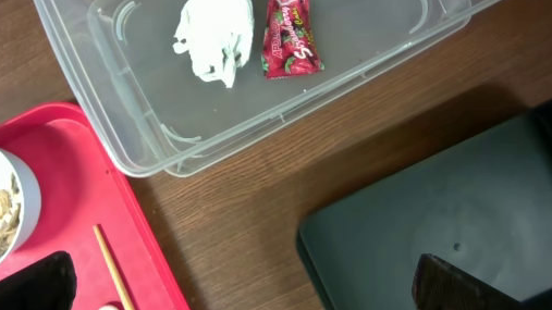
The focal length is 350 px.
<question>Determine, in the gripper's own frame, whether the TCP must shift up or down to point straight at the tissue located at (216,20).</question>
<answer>up</answer>
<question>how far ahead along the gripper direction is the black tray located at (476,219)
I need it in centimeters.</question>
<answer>18.7cm</answer>
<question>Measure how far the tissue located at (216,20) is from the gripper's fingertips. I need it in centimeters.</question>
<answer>24.8cm</answer>
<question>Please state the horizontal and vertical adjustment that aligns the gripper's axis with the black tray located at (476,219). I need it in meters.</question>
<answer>0.208m to the right and 0.124m down</answer>
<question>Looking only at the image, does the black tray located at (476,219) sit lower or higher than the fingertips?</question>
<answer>higher</answer>
